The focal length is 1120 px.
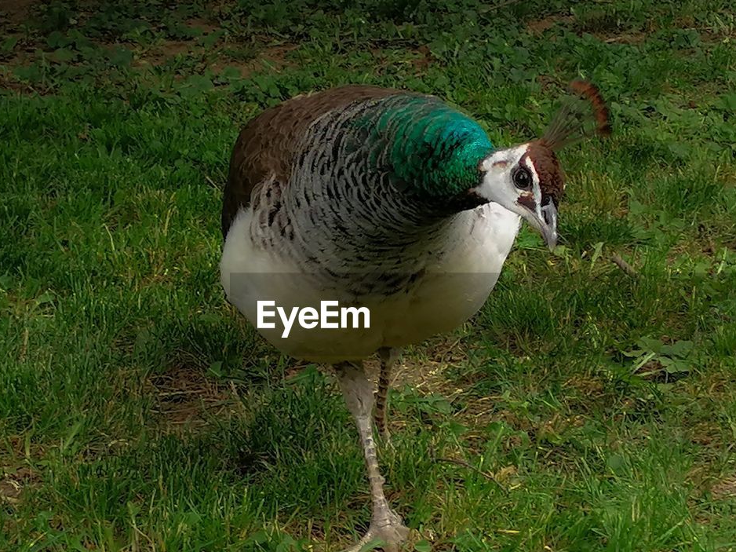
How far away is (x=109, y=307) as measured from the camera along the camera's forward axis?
4.38 meters

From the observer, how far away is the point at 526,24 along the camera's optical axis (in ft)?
26.4

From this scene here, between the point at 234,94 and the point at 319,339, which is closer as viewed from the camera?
the point at 319,339

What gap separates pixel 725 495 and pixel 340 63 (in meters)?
4.52

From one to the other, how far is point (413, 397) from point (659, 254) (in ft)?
4.60

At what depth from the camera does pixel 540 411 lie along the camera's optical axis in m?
3.89

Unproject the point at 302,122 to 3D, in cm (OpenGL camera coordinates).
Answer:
(-19, 45, -328)

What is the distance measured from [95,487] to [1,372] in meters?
0.76

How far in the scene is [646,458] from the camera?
3.50m

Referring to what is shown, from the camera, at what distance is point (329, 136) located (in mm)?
2943

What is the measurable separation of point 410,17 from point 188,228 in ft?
12.0

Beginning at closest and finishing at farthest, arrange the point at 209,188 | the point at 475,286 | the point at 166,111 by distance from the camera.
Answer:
the point at 475,286, the point at 209,188, the point at 166,111

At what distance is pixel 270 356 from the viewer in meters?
4.33

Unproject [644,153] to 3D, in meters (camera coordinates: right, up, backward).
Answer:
(1.42, 0.63, -5.77)

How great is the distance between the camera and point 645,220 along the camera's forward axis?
519 cm

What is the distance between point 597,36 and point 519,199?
5.79 m

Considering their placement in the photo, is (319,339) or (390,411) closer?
(319,339)

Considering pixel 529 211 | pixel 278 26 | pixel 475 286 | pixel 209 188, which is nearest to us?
pixel 529 211

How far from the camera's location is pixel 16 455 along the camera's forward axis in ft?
12.0

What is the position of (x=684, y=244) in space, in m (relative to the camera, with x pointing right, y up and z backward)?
(1.42, 0.14, -5.01)

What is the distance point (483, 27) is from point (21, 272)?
13.9 feet

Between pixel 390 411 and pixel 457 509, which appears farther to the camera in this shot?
pixel 390 411

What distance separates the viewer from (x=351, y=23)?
7.89 metres
